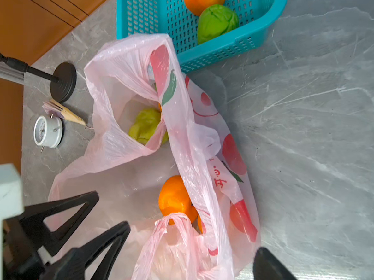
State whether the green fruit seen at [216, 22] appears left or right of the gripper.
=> Right, I think.
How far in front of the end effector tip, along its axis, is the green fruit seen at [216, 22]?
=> 0.292 m or so.
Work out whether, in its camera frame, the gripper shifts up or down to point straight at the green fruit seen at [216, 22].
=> Up, in its own frame.
